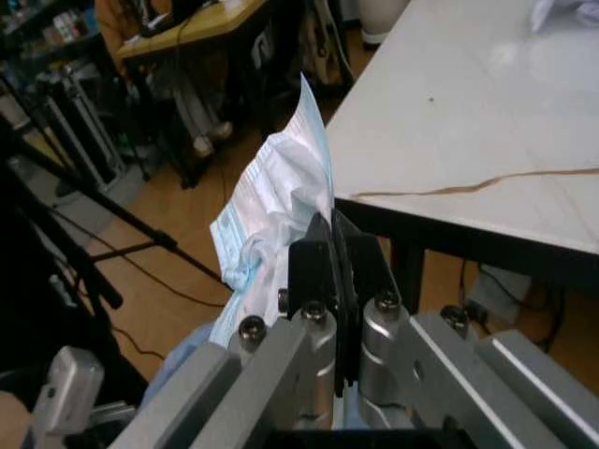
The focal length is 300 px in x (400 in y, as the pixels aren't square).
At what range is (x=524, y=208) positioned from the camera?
0.217 meters

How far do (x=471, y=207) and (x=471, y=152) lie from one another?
0.052 metres

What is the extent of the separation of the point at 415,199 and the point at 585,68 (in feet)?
0.612

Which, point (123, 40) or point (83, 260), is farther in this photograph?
point (123, 40)

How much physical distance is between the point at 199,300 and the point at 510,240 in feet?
4.553

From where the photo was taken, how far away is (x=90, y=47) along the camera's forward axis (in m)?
1.866

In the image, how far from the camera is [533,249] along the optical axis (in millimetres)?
212

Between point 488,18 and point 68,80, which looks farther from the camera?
point 68,80

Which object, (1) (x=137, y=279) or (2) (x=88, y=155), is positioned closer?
(1) (x=137, y=279)

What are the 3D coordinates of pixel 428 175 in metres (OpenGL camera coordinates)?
(0.117, 0.033, -0.268)

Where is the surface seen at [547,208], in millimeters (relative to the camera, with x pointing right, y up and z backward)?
(178, 9, -211)

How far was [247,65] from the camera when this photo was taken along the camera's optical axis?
3.885ft

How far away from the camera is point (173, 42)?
131.8 centimetres

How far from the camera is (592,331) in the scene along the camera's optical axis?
0.828 metres

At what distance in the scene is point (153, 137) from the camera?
186.5cm

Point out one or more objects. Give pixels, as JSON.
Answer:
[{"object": "crumpled white tissue", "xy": [272, 210]}]

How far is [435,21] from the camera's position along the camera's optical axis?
0.437 m

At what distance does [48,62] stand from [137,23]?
0.920 meters
